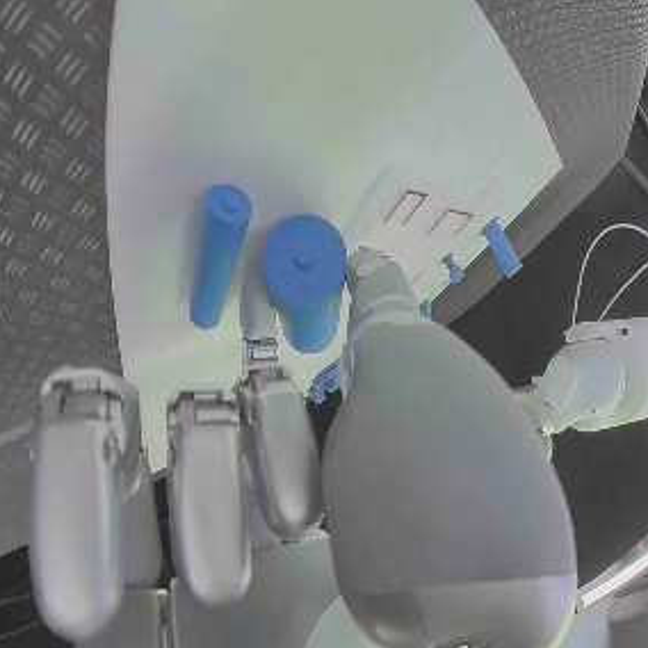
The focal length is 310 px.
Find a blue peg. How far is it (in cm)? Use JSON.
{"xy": [222, 252], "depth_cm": 9.0}
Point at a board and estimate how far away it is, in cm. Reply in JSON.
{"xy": [341, 17], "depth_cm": 6.3}
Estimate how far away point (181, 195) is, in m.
0.082
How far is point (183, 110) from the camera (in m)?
0.062
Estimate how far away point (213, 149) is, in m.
0.076
